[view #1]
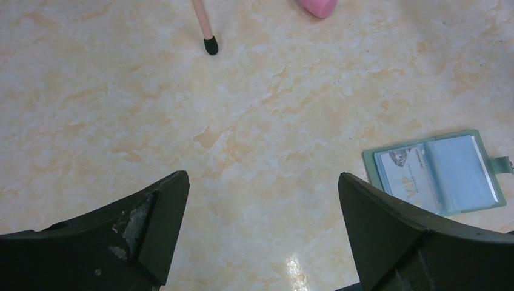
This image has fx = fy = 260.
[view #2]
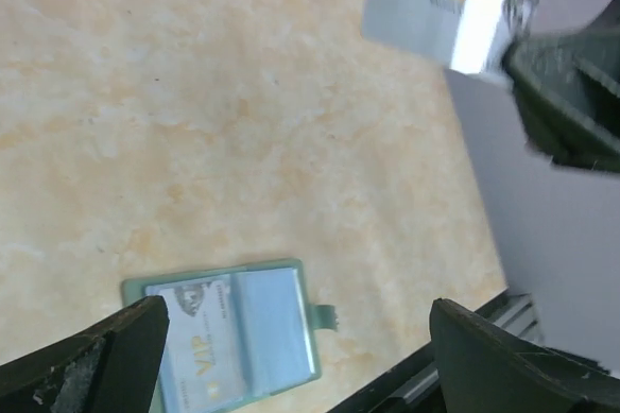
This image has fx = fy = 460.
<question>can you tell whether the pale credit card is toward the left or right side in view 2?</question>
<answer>left</answer>
